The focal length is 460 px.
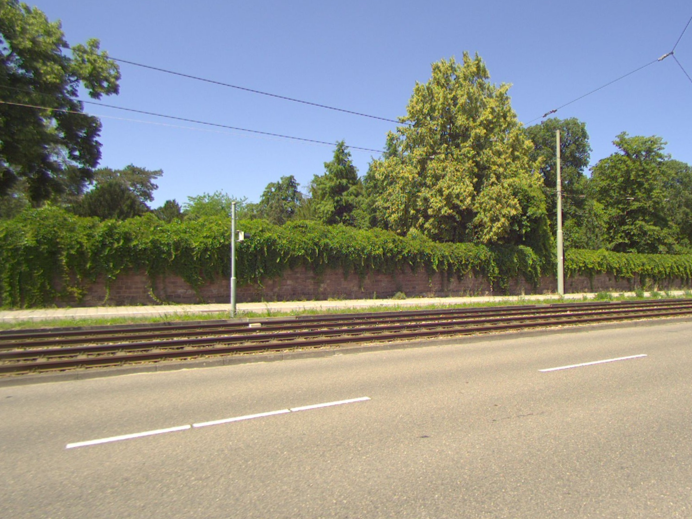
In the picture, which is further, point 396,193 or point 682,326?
point 396,193

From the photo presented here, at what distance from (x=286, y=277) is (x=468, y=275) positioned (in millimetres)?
11243

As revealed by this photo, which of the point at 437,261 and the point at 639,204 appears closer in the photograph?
the point at 437,261

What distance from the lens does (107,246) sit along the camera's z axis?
1744 centimetres

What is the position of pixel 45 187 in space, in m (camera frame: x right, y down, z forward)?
(-14.67, -3.38, 23.48)

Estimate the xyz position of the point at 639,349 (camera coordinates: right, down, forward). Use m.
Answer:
(5.63, 1.64, 8.31)

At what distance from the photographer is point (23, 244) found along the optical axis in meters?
16.4

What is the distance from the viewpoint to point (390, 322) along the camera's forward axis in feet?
41.3

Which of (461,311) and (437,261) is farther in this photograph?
(437,261)

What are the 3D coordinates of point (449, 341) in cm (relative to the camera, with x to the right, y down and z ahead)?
(221, 168, 954)

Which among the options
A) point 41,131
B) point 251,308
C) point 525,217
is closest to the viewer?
point 251,308

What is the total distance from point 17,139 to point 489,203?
23267 millimetres

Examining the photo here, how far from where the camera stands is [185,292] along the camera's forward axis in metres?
19.1

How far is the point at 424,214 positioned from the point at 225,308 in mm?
17707

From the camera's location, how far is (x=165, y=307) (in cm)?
1627

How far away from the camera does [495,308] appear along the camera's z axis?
1671 centimetres

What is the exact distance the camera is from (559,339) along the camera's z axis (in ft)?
31.4

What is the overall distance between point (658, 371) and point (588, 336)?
3.78 m

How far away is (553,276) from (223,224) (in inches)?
867

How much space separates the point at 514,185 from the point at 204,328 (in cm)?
2287

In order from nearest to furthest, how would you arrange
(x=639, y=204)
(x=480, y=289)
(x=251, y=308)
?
(x=251, y=308)
(x=480, y=289)
(x=639, y=204)

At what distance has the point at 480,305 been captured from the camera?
18406 mm

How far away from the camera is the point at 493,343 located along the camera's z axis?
363 inches
